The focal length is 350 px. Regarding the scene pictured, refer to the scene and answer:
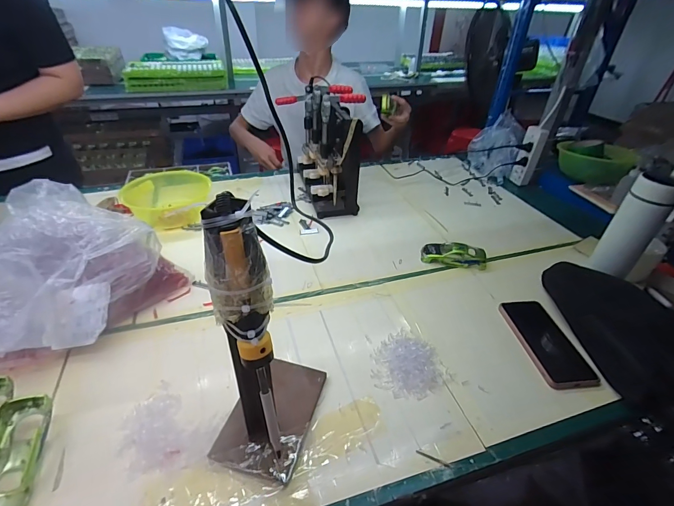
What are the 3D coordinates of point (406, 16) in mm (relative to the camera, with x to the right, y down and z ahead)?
(463, -1570, 2325)

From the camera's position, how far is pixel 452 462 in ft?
1.38

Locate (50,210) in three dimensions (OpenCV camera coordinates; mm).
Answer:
(-357, -53, 431)

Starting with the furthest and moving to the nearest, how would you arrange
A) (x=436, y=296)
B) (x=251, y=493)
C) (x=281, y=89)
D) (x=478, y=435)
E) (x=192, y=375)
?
(x=281, y=89) > (x=436, y=296) > (x=192, y=375) > (x=478, y=435) > (x=251, y=493)

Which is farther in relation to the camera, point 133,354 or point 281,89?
point 281,89

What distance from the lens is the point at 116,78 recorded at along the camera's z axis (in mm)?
1911

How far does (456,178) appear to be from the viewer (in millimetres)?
1016

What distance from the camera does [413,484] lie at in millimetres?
402

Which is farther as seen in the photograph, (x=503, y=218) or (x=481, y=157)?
(x=481, y=157)

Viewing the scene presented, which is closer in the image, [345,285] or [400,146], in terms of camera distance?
[345,285]

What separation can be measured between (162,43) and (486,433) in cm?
272.3

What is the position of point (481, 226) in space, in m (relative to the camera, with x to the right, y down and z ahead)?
(0.349, -0.065, 0.843)

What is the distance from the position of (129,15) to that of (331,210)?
7.077 ft

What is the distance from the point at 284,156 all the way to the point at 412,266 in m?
0.92

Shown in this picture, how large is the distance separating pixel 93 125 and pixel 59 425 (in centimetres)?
217.4

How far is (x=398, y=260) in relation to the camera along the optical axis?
0.71 metres

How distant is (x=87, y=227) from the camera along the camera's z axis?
1.377 ft

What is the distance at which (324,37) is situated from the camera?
1132 mm

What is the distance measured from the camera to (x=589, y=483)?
954 millimetres

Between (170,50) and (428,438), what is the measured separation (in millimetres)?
2681

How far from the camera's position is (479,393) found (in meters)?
0.49

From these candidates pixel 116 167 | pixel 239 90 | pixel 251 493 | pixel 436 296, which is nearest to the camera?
pixel 251 493

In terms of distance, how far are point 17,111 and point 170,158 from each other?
1.40 metres
